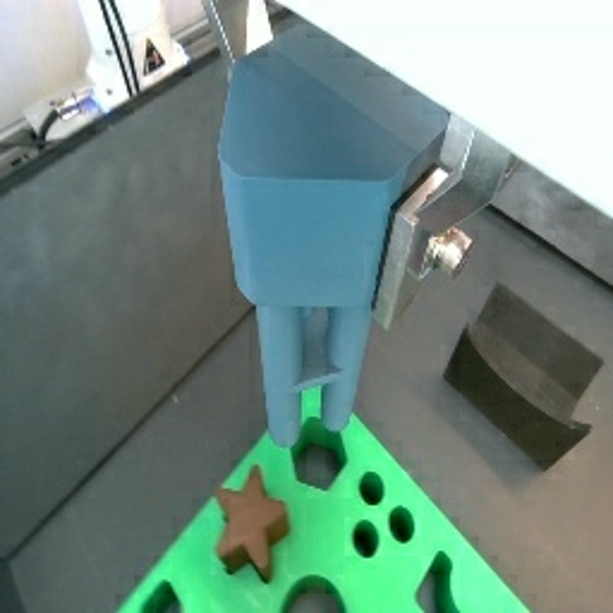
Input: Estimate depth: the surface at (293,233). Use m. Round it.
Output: That's 0.13 meters.
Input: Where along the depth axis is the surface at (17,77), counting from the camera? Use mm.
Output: Somewhere near 722 millimeters.
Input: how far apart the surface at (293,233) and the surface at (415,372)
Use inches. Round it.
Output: Straight line: 13 inches.
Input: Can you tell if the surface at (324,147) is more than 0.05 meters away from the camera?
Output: Yes
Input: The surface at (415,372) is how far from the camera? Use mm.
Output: Looks like 427 millimeters.
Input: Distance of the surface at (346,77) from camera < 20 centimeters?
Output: Yes
